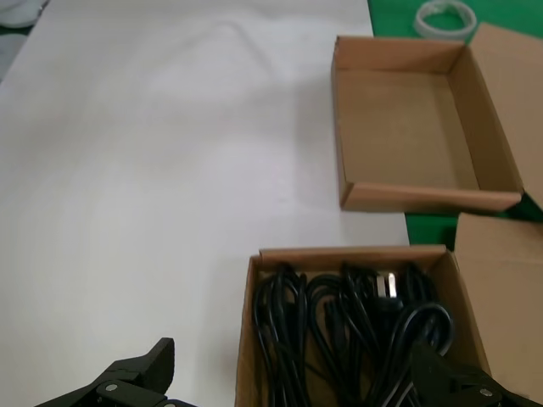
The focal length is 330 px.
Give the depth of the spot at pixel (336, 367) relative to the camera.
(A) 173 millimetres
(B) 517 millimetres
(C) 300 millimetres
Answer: (C) 300 millimetres
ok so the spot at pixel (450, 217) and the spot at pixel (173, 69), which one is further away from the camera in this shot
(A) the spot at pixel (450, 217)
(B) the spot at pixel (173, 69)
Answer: (B) the spot at pixel (173, 69)
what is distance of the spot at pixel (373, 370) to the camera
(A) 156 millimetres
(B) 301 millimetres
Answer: (B) 301 millimetres
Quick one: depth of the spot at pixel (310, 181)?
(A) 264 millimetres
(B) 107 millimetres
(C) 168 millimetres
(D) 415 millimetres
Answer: (D) 415 millimetres
